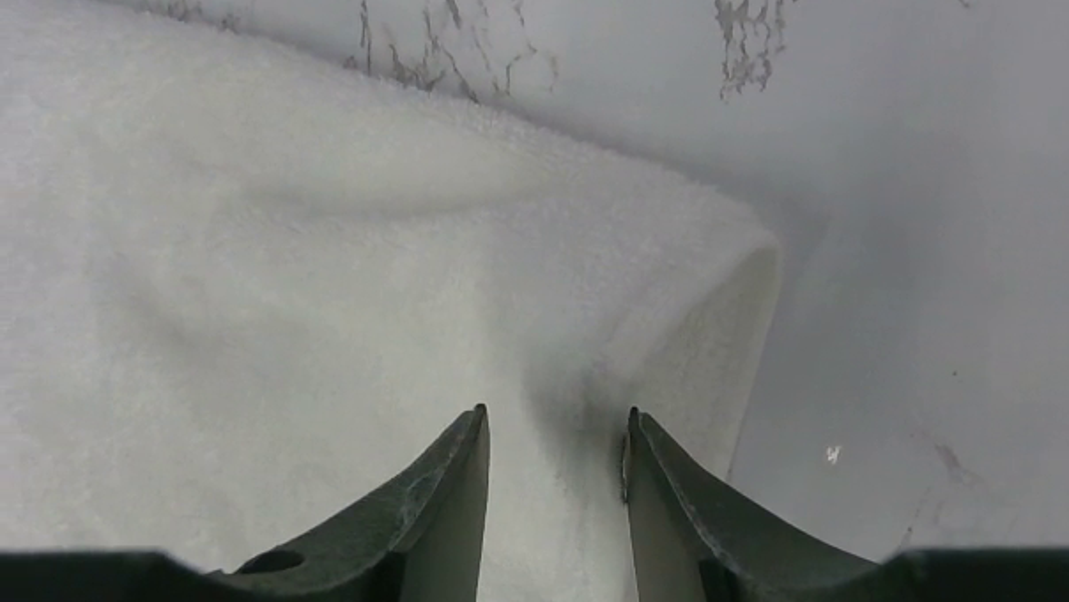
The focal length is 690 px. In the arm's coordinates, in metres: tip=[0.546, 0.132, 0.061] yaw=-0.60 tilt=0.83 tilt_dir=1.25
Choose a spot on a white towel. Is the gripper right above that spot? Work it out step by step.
White towel: pixel (280, 257)
Spot straight below the gripper: (576, 415)
Gap right in the image: about -0.095 m
Gap up in the image: about 0.039 m
Image right, in the arm's axes = (cos(yaw), sin(yaw)) = (cos(-0.60), sin(-0.60)) = (0.825, -0.565)
Image up, in the arm's axes = (-sin(yaw), cos(yaw)) = (0.565, 0.825)
Move = gap right * image right + gap up * image up = -0.095 * (0.825, -0.565) + 0.039 * (0.565, 0.825) = (-0.056, 0.086) m
Goal = tip + move = (0.546, 0.132) + (-0.056, 0.086) = (0.490, 0.218) m
Distance to move = sqrt((-0.056)^2 + 0.086^2) = 0.103 m
Lined up (within 0.02 m)? 0.103 >= 0.02, so no
